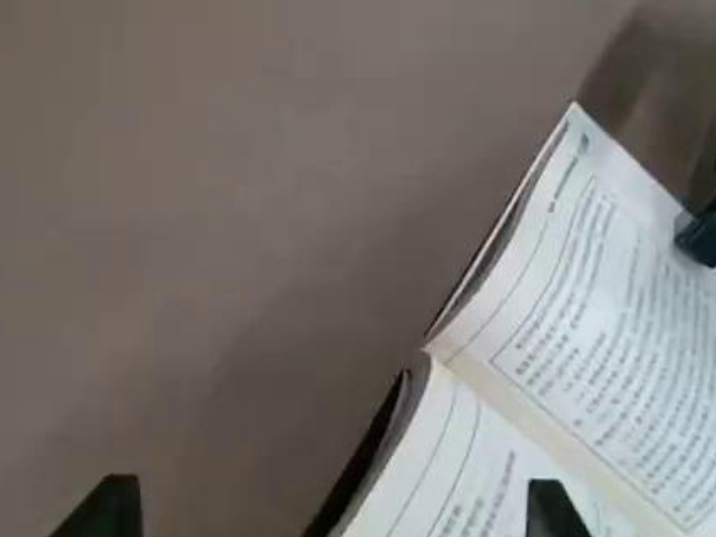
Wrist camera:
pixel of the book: column 640, row 385
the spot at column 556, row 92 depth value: 340 mm
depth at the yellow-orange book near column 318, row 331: not in frame
